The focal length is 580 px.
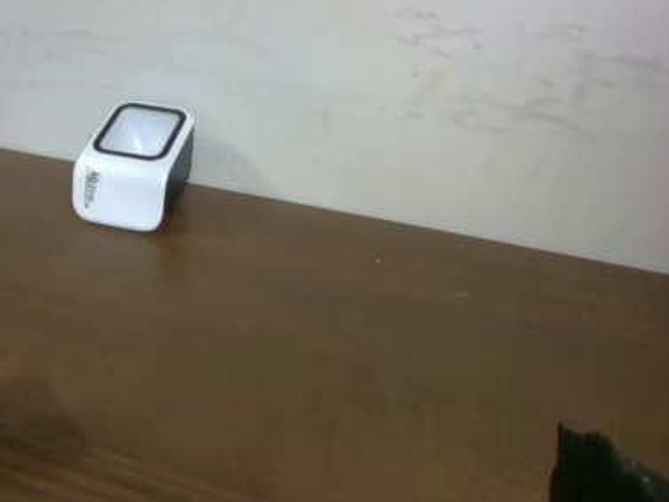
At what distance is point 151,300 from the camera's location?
0.432m

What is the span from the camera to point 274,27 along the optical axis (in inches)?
22.40

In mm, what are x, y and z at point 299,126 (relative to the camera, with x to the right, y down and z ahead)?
(-39, -131, 609)

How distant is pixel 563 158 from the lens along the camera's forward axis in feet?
1.963

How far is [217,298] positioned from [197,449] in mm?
155

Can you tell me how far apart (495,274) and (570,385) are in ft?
0.509

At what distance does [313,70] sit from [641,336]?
37.8 cm

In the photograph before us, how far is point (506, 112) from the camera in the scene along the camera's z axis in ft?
1.917

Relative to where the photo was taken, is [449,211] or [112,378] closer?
[112,378]

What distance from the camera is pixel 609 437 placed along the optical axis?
391 mm

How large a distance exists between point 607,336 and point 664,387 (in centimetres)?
6.1

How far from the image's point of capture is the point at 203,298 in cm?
44.5

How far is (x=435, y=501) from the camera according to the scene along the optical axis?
317 millimetres

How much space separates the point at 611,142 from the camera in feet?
1.927

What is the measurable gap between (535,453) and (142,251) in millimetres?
341

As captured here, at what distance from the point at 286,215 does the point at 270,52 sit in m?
0.167

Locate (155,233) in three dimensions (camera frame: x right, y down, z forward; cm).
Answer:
(-17.0, -1.7, 52.7)

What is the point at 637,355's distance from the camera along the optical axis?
0.485 m

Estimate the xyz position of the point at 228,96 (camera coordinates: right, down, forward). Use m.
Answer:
(-0.114, -0.164, 0.602)

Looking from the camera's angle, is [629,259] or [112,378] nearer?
[112,378]

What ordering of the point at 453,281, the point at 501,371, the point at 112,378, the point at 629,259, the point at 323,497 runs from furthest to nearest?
the point at 629,259 → the point at 453,281 → the point at 501,371 → the point at 112,378 → the point at 323,497

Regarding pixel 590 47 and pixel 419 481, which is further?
pixel 590 47

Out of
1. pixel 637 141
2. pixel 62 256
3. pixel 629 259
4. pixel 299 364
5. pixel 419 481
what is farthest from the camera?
pixel 629 259
